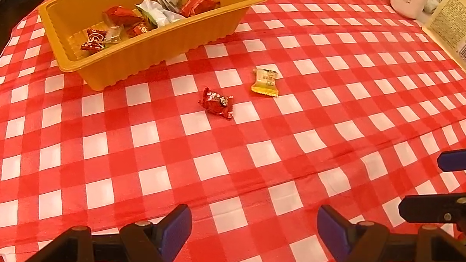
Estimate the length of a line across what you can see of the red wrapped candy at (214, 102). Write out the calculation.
Real size: about 3.7 cm
Edge pixels: (201, 97), (232, 111)
Size in pixels = sqrt((232 - 201)^2 + (111 - 97)^2) = 34 px
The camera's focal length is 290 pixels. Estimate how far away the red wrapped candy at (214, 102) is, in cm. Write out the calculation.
Distance from the camera = focal length * real size / size in pixels = 290 * 3.7 / 34 = 31.6 cm
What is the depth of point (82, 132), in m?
0.27
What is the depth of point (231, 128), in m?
0.31
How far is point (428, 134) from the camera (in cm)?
34.6
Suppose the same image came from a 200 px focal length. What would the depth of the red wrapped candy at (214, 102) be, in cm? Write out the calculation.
Distance from the camera = focal length * real size / size in pixels = 200 * 3.7 / 34 = 21.8 cm
